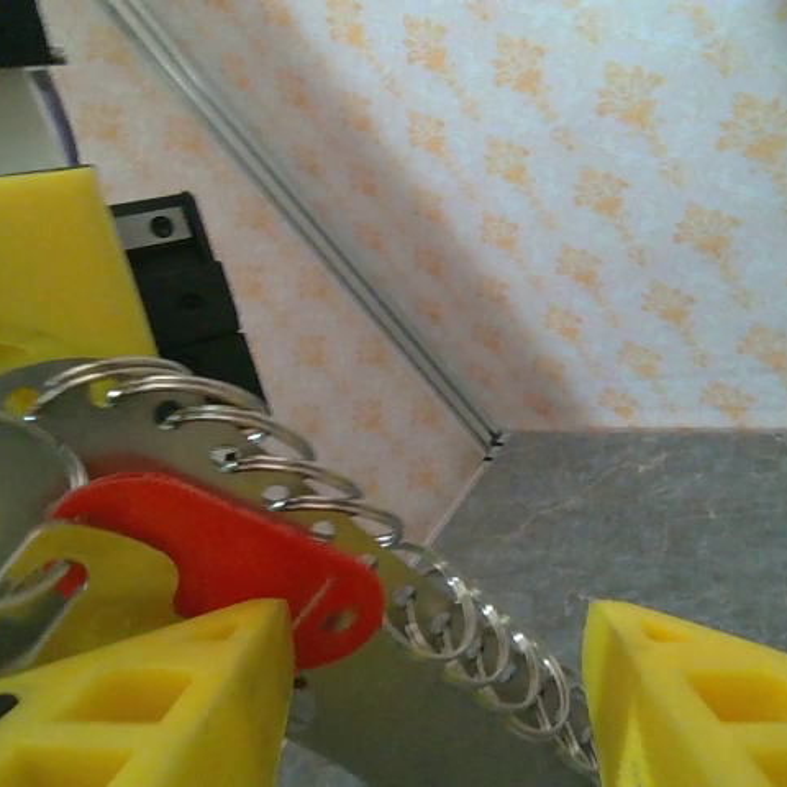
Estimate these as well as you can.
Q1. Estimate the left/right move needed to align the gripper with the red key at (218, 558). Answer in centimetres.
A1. 3.0 left

